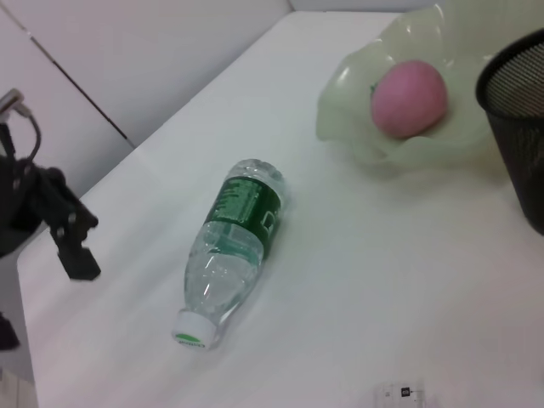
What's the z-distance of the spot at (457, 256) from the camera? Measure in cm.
About 35.2 cm
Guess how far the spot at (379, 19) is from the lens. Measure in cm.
About 67.0 cm
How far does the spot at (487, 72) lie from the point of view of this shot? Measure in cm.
About 29.8 cm
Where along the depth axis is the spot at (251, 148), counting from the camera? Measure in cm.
About 62.0 cm
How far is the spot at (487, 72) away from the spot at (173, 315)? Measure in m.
About 0.333 m
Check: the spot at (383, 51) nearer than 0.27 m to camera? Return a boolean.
False
